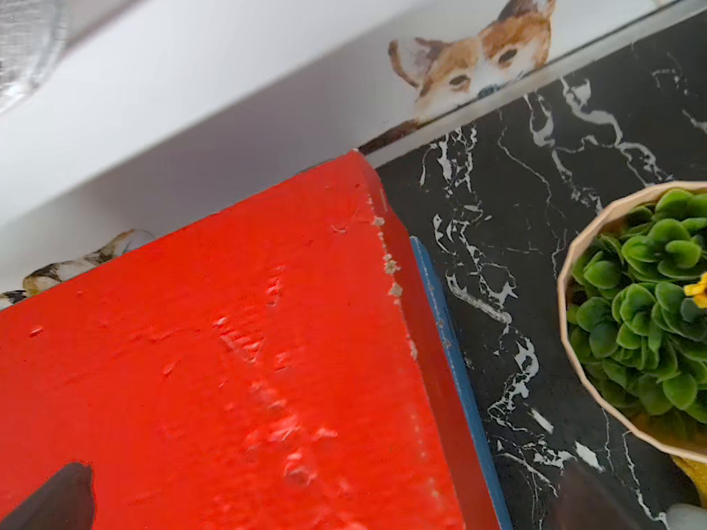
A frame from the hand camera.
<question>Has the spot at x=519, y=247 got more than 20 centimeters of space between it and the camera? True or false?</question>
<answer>True.</answer>
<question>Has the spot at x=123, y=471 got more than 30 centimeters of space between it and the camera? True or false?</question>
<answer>False.</answer>
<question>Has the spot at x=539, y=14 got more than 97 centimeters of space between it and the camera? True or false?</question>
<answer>False.</answer>
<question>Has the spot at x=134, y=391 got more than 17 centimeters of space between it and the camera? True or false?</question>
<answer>True.</answer>
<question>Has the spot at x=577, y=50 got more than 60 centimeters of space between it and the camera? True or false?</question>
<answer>False.</answer>
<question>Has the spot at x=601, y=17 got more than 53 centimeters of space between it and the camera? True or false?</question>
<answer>False.</answer>
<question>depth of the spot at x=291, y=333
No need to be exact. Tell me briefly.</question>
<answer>It's 20 centimeters away.</answer>
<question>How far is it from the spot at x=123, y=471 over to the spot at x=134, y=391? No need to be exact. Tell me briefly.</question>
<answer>Estimated: 3 centimeters.</answer>
